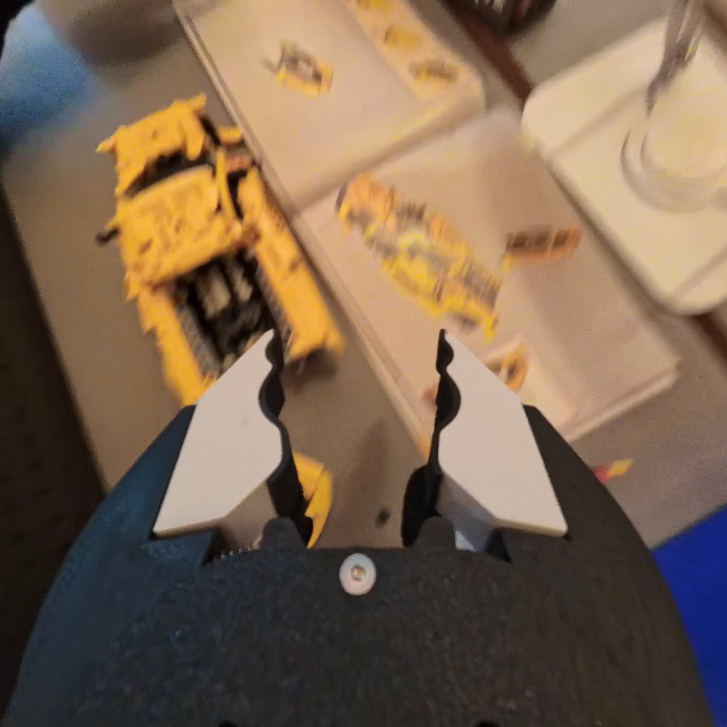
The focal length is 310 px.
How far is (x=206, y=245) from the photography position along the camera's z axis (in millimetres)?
194

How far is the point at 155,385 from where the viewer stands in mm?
252

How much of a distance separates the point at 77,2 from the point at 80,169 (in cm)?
19.1

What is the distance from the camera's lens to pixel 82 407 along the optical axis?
25.3 cm

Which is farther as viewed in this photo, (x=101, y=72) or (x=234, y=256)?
(x=101, y=72)

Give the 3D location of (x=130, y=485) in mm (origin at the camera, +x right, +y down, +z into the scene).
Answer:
(-52, 27, 68)

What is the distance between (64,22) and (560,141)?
497 mm

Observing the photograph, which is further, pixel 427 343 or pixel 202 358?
pixel 427 343

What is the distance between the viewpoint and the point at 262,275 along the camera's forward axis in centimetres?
21.3

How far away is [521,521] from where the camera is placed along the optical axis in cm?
6.1

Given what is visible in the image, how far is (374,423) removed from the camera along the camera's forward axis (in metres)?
0.237

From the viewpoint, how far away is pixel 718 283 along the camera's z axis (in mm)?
232

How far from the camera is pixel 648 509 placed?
8.53 inches

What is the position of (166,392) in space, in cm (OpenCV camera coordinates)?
(-16.2, 2.4, 25.1)

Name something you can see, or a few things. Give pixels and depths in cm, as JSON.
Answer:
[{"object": "white tray", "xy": [645, 165], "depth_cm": 24.4}, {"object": "booklet", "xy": [432, 251], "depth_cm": 24.6}, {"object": "car", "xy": [204, 244], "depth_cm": 19.4}]

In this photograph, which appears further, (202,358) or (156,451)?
(202,358)

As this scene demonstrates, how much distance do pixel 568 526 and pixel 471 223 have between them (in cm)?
23.8

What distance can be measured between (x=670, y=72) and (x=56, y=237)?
1.773 ft
